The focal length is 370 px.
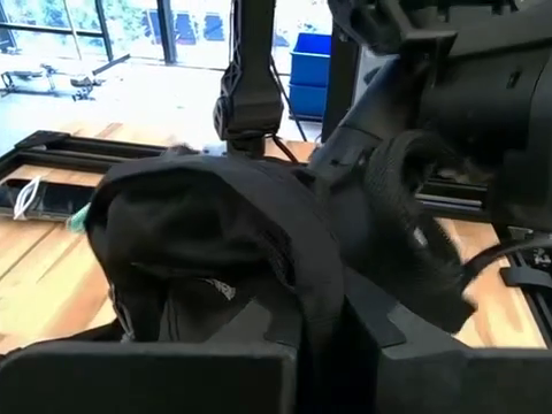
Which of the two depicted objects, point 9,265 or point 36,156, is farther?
point 36,156

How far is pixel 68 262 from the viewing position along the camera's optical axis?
439 mm

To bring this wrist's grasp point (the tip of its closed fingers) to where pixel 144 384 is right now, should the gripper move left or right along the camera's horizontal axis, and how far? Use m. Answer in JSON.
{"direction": "left", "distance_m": 0.024}

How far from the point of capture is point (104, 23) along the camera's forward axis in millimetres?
3059

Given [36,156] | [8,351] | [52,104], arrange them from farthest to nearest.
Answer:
[52,104] > [36,156] > [8,351]

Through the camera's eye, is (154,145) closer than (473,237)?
No

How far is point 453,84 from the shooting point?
151 mm

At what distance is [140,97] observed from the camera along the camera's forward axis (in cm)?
273.1

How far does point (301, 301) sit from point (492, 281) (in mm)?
454

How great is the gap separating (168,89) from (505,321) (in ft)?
9.516

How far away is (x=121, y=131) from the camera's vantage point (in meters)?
0.698

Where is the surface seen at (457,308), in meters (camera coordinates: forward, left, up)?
(0.149, -0.073, -0.041)

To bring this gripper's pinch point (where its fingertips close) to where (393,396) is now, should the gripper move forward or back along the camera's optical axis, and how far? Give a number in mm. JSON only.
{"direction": "back", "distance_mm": 58}

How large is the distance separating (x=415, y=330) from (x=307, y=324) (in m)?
0.020

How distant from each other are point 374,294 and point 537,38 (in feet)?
0.388

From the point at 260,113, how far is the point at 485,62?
37.2 centimetres

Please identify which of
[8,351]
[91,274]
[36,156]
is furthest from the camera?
[36,156]

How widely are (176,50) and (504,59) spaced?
11.334ft

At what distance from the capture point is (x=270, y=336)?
0.202ft

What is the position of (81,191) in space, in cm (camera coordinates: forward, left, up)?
(53.0, 27.7, 2.2)

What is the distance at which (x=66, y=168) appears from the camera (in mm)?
592

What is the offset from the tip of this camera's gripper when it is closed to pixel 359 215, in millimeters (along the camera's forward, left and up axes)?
(46, -23, 16)

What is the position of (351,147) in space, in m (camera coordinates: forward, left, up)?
(0.182, -0.037, 0.029)

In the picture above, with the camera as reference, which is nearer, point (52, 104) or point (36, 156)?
point (36, 156)

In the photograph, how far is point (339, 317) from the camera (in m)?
0.075

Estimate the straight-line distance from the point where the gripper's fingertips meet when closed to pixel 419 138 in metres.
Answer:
0.084

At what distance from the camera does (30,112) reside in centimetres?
253.7
